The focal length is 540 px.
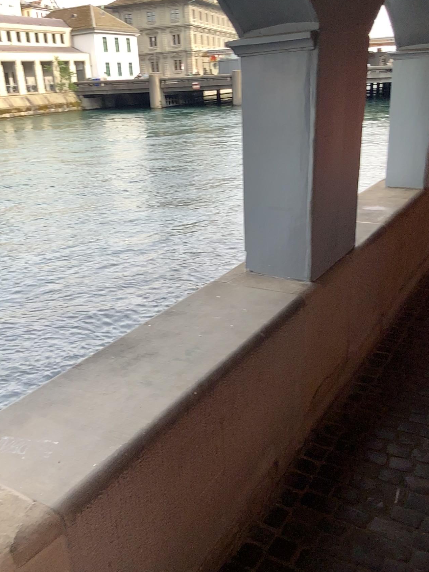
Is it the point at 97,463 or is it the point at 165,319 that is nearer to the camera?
the point at 97,463

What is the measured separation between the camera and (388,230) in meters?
2.90

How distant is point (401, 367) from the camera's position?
9.66ft

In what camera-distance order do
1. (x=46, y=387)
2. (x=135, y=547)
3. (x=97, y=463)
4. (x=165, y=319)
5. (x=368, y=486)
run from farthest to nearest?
(x=368, y=486)
(x=165, y=319)
(x=46, y=387)
(x=135, y=547)
(x=97, y=463)

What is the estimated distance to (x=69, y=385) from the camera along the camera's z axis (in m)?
1.58

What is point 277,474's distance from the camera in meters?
2.06

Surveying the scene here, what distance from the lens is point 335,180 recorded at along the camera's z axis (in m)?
2.23

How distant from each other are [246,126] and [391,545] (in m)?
1.67

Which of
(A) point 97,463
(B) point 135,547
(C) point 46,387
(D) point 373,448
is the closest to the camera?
(A) point 97,463

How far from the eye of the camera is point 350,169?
2300 millimetres

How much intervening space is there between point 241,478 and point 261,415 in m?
0.22

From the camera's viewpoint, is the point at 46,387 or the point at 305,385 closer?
the point at 46,387

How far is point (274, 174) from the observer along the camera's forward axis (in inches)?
88.0

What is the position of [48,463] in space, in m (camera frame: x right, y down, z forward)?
(-0.38, 0.41, 1.22)

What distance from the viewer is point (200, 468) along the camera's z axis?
1546mm

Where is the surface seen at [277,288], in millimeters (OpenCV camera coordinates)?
(253, 12, 2186)

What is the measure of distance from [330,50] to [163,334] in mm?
1206

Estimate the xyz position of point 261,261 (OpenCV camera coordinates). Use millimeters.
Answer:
(208, -109, 2378)

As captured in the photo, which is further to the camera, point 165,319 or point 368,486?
point 368,486

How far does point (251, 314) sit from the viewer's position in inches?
77.1

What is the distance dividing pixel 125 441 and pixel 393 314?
2.31 meters

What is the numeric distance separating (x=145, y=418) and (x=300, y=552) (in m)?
0.84

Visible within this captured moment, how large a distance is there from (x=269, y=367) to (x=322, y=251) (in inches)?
26.4
